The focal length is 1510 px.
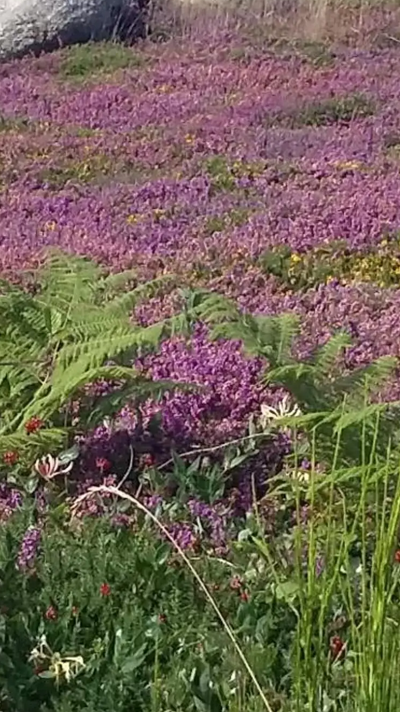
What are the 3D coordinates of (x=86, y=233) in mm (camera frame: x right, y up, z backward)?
(-634, 685, -8429)

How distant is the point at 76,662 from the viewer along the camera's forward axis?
344cm

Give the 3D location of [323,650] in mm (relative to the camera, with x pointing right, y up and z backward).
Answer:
(208, -498, -2565)

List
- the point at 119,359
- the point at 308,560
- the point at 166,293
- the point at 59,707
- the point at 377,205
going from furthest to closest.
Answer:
the point at 377,205
the point at 166,293
the point at 119,359
the point at 59,707
the point at 308,560

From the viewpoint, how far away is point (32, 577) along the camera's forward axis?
4072mm

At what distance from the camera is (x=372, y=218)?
331 inches

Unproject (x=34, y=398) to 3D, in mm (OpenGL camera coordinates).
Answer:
(-538, -136, -4861)

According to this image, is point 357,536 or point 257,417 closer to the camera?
point 357,536

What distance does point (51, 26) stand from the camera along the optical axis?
557 inches

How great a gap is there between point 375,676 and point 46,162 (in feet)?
26.6

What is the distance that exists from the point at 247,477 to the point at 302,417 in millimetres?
719

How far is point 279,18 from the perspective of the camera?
14781 millimetres

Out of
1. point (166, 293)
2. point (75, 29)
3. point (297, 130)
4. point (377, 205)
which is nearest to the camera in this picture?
point (166, 293)

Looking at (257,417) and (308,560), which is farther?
(257,417)

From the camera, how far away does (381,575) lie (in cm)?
243

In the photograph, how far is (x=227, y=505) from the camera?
4.70m

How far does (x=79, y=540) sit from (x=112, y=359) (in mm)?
1392

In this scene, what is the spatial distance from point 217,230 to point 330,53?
5.44 m

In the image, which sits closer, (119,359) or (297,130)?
(119,359)

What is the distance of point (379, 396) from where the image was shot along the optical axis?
5311 mm

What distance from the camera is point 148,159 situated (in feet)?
33.5

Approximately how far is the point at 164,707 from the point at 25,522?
1059 millimetres

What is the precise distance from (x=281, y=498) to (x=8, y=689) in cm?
150
